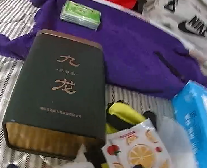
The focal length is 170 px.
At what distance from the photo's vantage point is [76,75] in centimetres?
14.8

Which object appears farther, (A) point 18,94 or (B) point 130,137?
(B) point 130,137

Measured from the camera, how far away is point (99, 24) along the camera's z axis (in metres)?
0.350

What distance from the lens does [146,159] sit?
0.475ft

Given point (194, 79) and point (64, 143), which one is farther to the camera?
point (194, 79)

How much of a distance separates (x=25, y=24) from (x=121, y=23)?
0.210 m

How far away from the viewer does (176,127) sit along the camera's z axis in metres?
0.177

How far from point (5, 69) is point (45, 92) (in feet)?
0.377

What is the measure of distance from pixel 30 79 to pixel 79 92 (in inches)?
1.57

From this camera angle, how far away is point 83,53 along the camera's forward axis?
0.173 meters

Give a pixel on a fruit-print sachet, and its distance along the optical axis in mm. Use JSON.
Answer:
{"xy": [139, 154], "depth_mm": 147}

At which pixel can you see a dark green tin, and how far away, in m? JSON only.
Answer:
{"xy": [58, 92], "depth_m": 0.129}

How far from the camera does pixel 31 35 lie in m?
0.190

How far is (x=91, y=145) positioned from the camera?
128mm

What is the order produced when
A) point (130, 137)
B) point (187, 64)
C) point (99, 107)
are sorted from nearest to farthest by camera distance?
1. point (99, 107)
2. point (130, 137)
3. point (187, 64)

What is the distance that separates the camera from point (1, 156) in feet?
0.429

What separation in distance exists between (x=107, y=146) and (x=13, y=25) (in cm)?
25.5

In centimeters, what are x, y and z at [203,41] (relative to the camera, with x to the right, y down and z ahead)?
(32.5, -15.5, 48.0)

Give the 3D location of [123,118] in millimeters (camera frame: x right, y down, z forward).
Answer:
(22, 37, 184)
